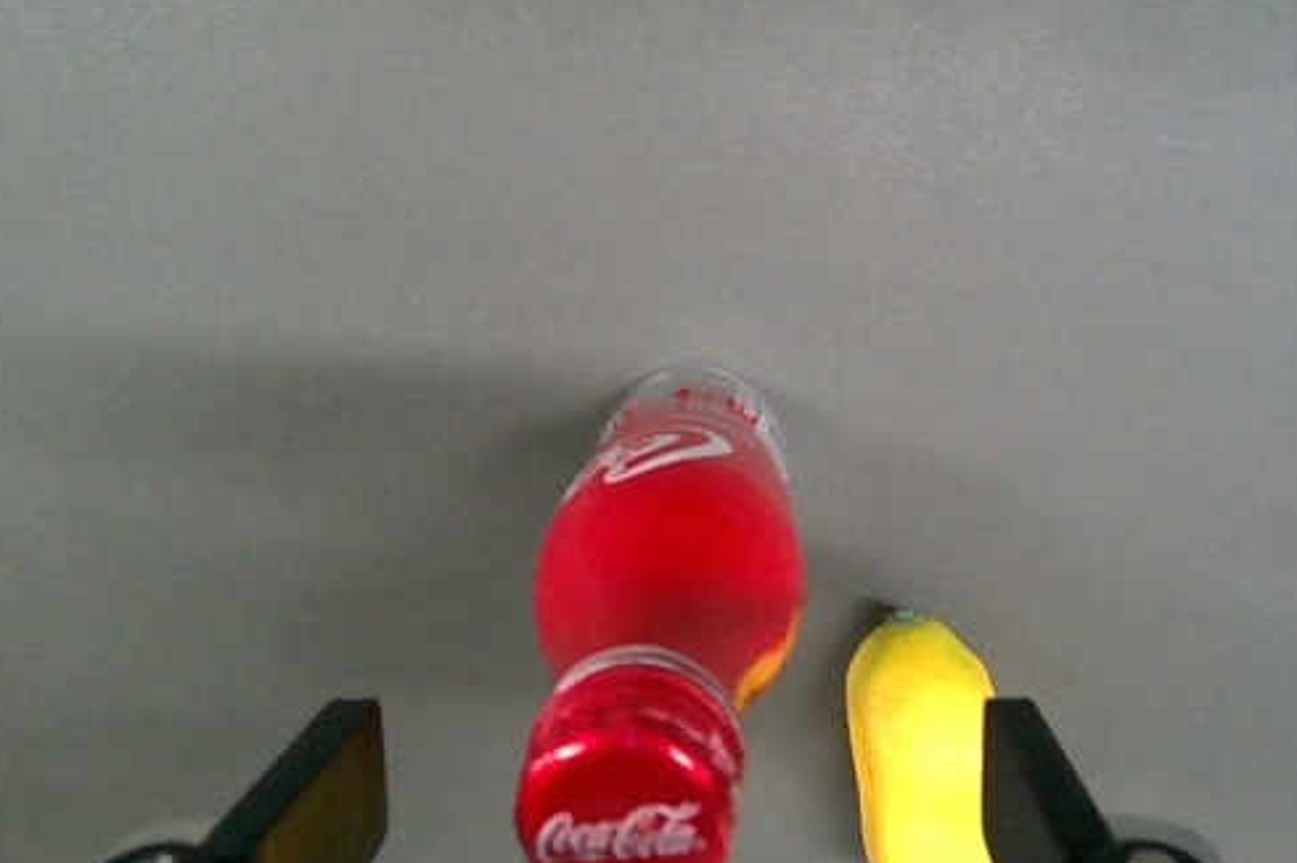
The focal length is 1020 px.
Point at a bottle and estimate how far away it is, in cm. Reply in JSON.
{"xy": [673, 567], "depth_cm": 15.2}
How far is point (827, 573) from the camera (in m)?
0.299
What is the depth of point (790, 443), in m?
0.292
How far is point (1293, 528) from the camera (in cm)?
30.0
